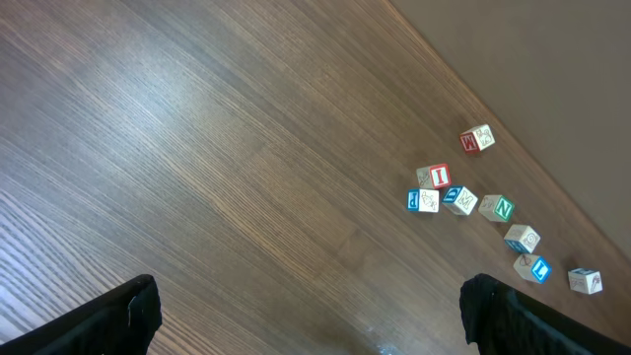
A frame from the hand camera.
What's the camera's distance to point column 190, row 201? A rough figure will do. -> 0.38 m
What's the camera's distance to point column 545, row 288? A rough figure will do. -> 0.51 m
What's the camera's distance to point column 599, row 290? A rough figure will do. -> 0.50 m
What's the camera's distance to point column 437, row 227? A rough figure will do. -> 0.47 m
